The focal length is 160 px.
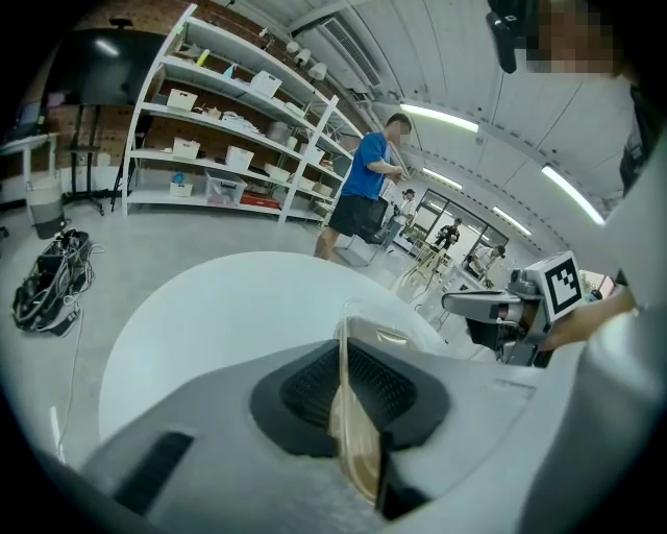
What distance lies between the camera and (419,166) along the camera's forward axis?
468.6 centimetres

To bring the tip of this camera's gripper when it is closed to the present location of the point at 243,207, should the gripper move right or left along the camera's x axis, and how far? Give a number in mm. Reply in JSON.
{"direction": "left", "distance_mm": 1199}

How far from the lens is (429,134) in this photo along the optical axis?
263.4cm

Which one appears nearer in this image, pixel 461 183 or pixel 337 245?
pixel 337 245

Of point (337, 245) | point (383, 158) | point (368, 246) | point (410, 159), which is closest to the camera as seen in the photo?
point (383, 158)

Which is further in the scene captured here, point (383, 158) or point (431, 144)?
point (431, 144)

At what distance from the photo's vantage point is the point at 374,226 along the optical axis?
206.1 centimetres

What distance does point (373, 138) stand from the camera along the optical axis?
100.8 centimetres

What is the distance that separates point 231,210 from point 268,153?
1.04 meters

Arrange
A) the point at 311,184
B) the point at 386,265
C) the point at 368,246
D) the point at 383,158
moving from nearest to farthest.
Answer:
the point at 383,158 → the point at 311,184 → the point at 386,265 → the point at 368,246

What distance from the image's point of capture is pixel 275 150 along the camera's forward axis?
2.07 meters

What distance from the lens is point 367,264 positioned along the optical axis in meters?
2.58

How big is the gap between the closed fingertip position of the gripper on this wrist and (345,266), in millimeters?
2007

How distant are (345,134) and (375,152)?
2.24m

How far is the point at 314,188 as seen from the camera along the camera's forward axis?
2.56m

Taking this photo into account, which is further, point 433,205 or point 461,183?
point 433,205

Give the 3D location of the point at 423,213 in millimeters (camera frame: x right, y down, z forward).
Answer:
(3353, -1937, 5600)

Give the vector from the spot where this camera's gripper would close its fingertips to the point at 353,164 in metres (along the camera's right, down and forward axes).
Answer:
(0.121, -0.864, 1.062)

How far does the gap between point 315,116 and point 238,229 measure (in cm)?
229.7

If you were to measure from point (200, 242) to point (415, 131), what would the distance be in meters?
4.56

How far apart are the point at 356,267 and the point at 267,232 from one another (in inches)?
51.93

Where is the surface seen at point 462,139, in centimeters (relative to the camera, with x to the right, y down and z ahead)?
(241.1, -240.2, 209.8)

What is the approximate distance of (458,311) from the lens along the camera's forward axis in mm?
163

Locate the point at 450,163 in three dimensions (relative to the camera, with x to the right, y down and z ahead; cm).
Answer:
(297.2, -262.8, 322.3)

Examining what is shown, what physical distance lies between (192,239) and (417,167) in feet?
21.44

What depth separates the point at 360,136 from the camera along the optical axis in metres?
2.33
